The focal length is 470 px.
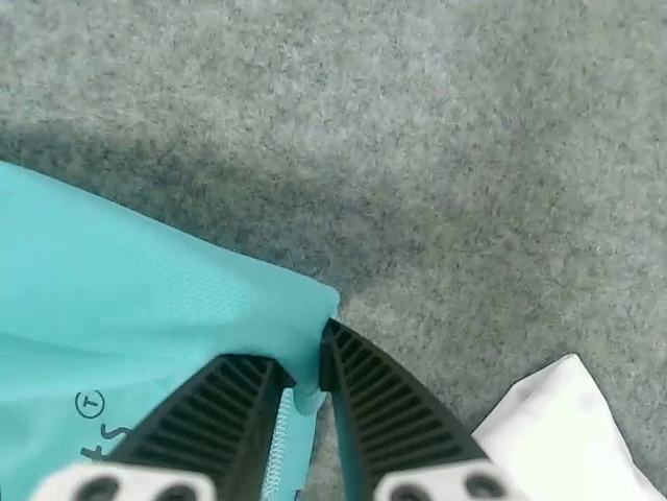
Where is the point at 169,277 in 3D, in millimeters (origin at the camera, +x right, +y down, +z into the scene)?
(-45, 7, 122)

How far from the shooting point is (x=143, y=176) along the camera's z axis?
0.208m

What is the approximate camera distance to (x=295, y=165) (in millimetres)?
220

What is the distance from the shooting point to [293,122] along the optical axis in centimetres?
22.0

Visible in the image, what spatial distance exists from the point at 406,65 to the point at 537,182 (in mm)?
90

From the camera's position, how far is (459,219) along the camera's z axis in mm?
235

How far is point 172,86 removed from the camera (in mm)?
210

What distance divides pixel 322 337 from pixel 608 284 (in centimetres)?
19.2

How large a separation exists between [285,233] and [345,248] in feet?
0.097

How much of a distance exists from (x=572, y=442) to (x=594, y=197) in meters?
0.124

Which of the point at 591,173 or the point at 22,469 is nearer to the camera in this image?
the point at 22,469

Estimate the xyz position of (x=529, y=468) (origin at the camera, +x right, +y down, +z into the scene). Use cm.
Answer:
(8.6, 10.0, 21.9)

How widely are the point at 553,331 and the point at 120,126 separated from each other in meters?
0.232

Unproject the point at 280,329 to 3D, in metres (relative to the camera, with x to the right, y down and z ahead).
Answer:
(-0.016, 0.020, 0.123)

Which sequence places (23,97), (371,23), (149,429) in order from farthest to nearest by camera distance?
(371,23) → (23,97) → (149,429)

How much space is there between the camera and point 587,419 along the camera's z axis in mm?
224

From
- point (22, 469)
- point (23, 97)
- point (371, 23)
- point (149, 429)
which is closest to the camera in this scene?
point (149, 429)

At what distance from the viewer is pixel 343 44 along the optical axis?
0.225 m

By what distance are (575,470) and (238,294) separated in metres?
0.191

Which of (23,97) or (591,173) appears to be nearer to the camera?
(23,97)

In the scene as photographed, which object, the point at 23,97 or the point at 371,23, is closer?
the point at 23,97

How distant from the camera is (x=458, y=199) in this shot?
0.235m

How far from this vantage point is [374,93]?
22.7 centimetres
